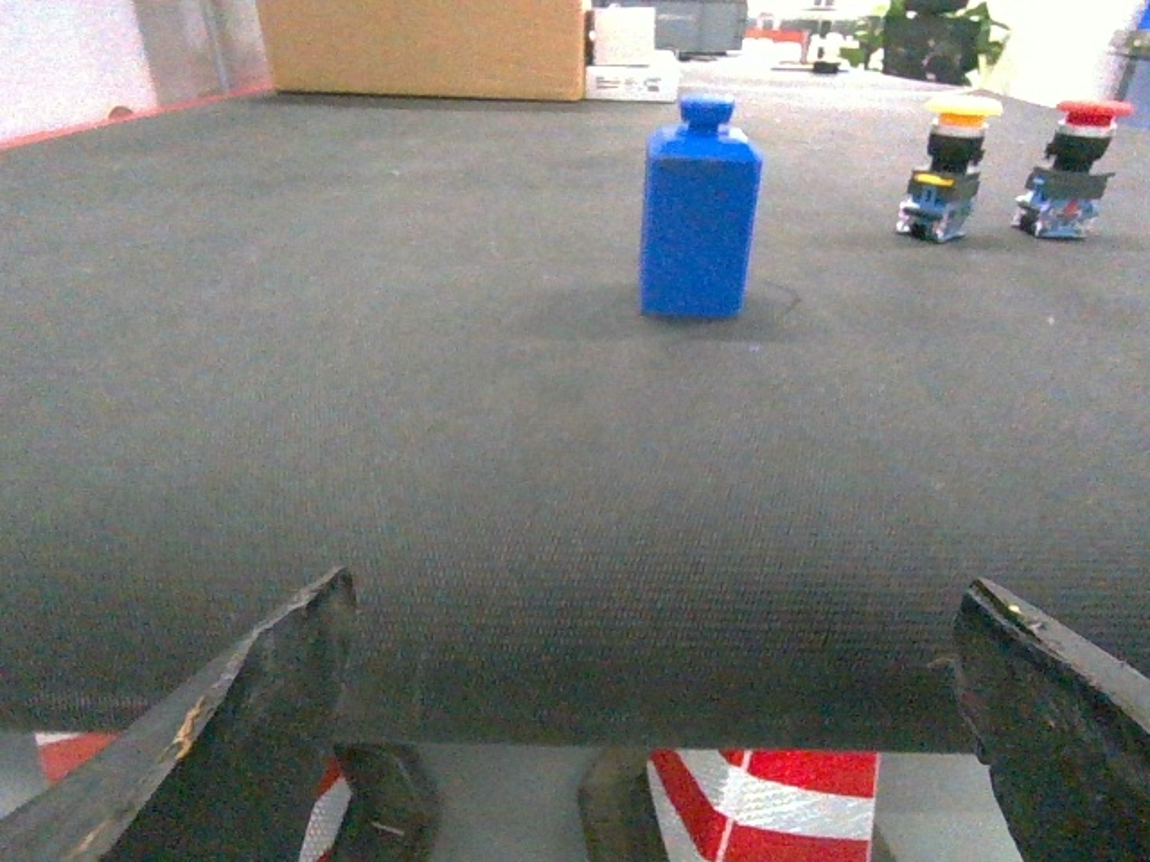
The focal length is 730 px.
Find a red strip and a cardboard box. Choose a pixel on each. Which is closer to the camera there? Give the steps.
Red strip: at (845, 773), depth ≈ 70.5 cm
Cardboard box: at (608, 81), depth ≈ 110.3 cm
Comparison: 70.5 < 110.3
Answer: red strip
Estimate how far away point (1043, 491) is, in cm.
22.0
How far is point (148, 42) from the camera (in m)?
0.931
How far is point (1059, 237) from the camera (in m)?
0.455
